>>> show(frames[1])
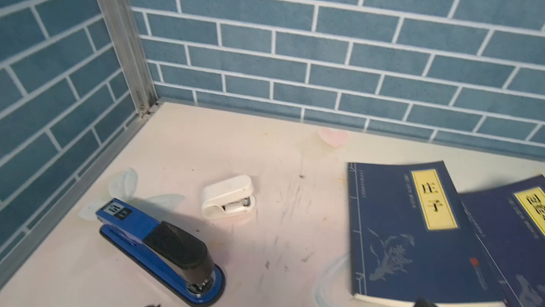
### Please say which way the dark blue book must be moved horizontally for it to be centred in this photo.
left

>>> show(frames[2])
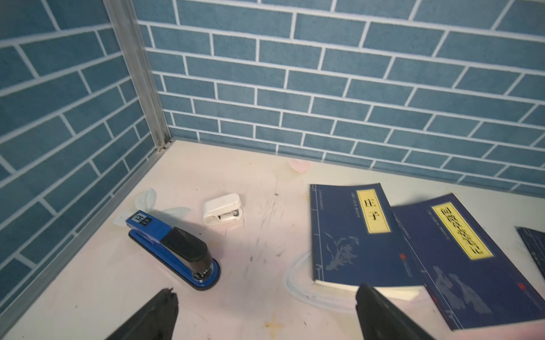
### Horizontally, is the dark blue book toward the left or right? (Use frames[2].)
right

